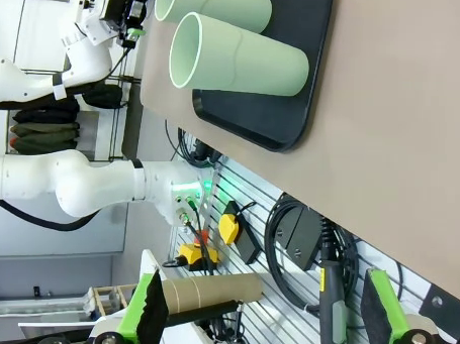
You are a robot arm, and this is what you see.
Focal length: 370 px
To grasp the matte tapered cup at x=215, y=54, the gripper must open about 0.072 m.
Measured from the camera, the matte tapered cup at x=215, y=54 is 0.366 m away.
